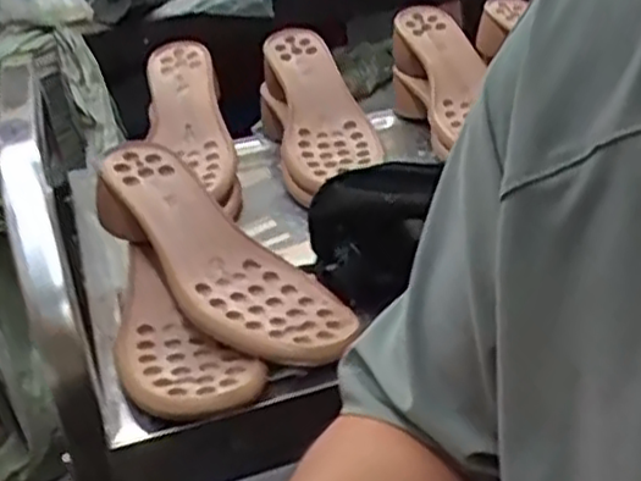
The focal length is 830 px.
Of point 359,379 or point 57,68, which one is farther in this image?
point 57,68

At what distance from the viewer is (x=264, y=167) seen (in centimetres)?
87.1

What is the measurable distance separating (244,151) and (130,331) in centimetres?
35.0

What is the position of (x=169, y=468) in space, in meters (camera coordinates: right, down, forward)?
(-0.091, 0.138, 0.509)

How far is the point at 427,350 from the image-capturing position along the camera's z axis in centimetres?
35.9

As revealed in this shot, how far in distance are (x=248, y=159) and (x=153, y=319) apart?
314 mm

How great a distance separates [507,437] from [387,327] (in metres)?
0.097

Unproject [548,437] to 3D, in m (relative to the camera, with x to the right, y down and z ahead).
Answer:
(0.088, 0.076, 0.319)

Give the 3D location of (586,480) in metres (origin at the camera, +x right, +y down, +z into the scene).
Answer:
(0.098, 0.089, 0.304)

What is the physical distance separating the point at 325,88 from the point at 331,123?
0.054 meters

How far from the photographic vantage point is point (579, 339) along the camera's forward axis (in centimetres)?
29.5

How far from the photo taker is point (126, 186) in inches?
24.56

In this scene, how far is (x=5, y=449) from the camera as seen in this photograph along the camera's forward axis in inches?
55.83

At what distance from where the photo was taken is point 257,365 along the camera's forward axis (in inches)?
20.61

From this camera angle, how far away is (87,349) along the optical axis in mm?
501

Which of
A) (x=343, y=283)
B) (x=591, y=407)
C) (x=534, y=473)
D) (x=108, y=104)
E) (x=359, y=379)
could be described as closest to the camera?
(x=591, y=407)

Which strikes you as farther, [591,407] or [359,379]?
[359,379]

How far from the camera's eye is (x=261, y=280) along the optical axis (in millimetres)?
588

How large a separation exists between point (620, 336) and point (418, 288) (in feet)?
0.346

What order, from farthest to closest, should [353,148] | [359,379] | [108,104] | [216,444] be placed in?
1. [108,104]
2. [353,148]
3. [216,444]
4. [359,379]

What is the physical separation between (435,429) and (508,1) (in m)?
0.707

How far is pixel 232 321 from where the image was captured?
1.795 ft

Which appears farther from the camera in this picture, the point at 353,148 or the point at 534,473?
the point at 353,148
